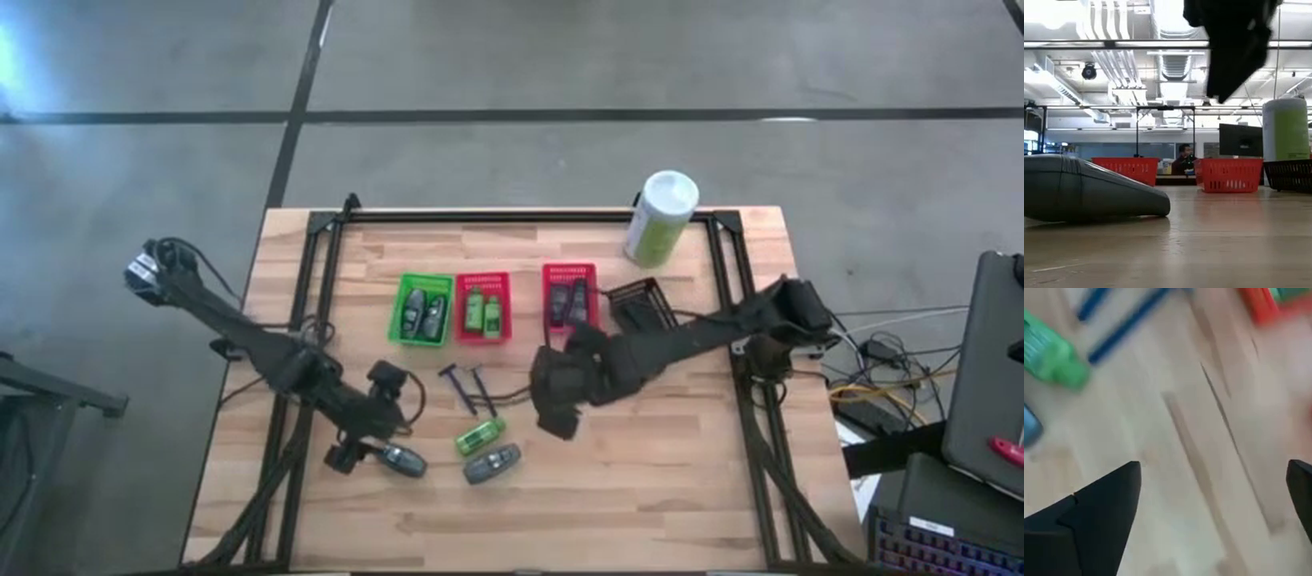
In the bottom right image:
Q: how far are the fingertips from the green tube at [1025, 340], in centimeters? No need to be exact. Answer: 18 centimeters
